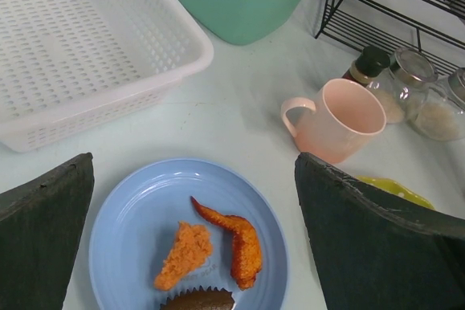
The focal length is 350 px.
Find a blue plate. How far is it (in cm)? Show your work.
Location: (146, 205)
Edges: (91, 234), (282, 234)
Span in pixels = 282 - 91 = 191 px
Actual span ≈ 19.5 cm
Depth = focal length × actual span / span in pixels = 350 × 19.5 / 191 = 35.7 cm
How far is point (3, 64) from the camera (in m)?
0.429
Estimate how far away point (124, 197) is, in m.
0.357
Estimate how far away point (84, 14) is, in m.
0.516
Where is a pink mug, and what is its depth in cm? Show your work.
Location: (344, 100)
Edges: (295, 141), (375, 97)
Span in pixels = √((375 - 295)² + (141 - 97)²) = 91 px
Actual span ≈ 11.7 cm
Depth = focal length × actual span / span in pixels = 350 × 11.7 / 91 = 45.0 cm
